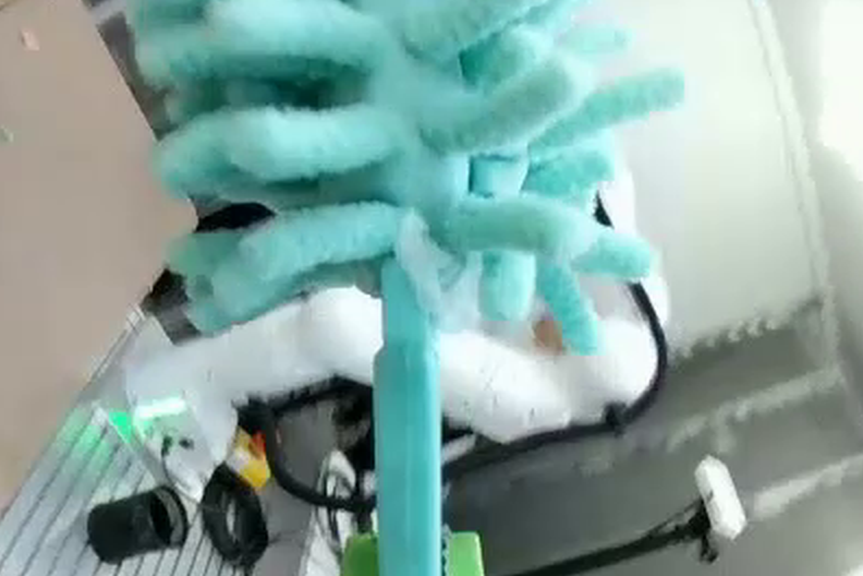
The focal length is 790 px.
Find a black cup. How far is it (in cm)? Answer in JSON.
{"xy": [140, 524], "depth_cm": 92.3}
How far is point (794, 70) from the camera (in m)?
2.936
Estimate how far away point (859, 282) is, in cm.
306.2
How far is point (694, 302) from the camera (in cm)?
386.9
